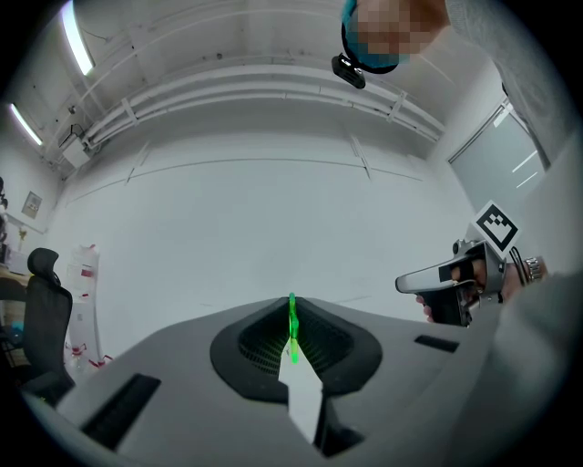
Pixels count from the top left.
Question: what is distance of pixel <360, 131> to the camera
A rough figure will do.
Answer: around 105 centimetres

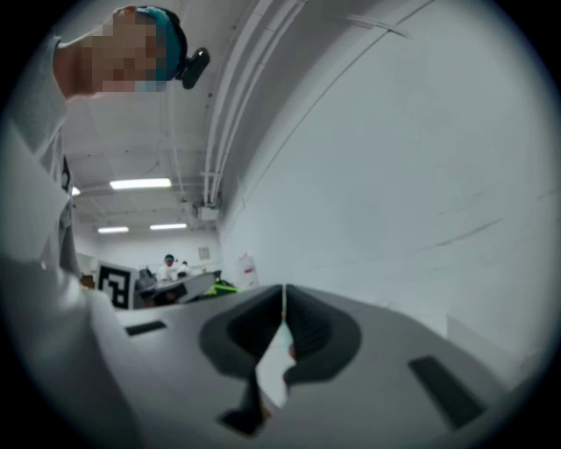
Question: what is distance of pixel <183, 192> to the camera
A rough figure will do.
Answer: around 212 centimetres

